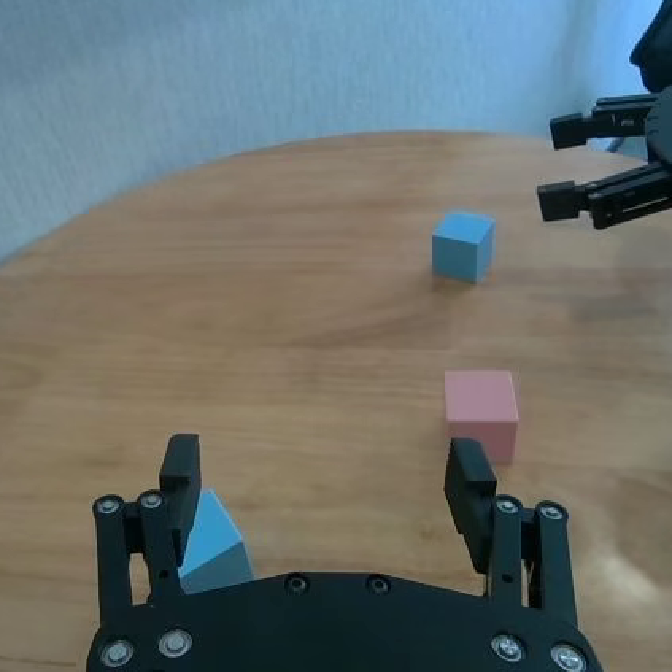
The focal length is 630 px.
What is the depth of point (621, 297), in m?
0.361
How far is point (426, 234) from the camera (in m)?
0.443
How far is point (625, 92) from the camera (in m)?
1.957
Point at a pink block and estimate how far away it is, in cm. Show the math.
Position in the image: (480, 405)
Opposite edges: (447, 417), (518, 417)
Size in pixels = 518 - 447 = 71 px
Real size ~ 3.0 cm
Distance from the camera = focal length * real size / size in pixels = 630 * 3.0 / 71 = 26.6 cm
